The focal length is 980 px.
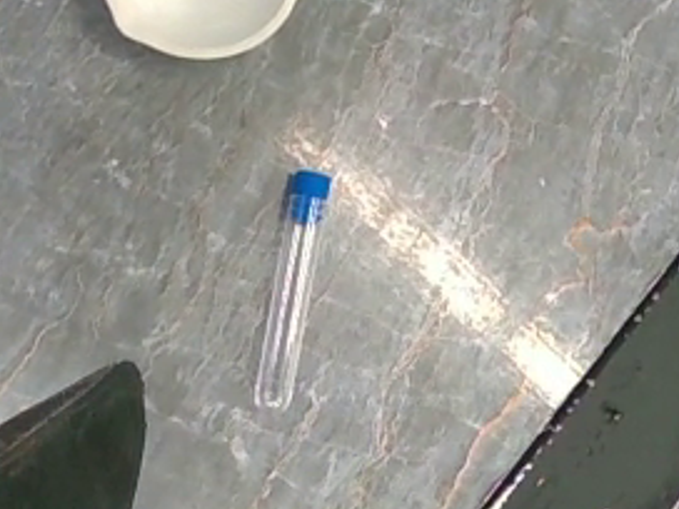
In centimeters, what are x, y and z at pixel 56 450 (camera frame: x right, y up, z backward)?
(-3.3, -2.3, -11.7)

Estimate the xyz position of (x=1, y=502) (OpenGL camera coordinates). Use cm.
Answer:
(-3.4, -2.5, -10.2)

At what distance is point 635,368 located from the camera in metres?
0.38

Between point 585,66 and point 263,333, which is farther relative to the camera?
point 585,66

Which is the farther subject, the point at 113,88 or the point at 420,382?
the point at 420,382

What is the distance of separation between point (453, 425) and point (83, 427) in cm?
25.0

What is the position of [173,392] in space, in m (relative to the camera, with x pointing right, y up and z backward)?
(-0.055, -0.047, -0.336)

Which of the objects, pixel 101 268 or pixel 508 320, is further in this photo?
pixel 508 320

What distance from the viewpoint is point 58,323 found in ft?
1.08

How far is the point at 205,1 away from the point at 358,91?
63 mm

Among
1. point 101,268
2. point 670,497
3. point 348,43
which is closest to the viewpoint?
point 101,268

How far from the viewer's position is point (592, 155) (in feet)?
1.23

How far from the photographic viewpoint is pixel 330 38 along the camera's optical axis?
0.35 meters

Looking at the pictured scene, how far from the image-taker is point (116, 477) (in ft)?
0.45

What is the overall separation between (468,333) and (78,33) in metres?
0.17

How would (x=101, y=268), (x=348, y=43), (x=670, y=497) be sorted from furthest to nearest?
(x=670, y=497) > (x=348, y=43) > (x=101, y=268)

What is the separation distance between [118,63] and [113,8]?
0.03m

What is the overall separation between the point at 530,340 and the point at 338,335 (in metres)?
0.07

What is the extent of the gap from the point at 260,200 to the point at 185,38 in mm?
61

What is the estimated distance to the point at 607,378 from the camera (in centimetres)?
37.5

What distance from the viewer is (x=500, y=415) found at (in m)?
0.36

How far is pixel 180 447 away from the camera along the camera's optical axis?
0.34 metres

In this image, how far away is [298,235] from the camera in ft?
1.12
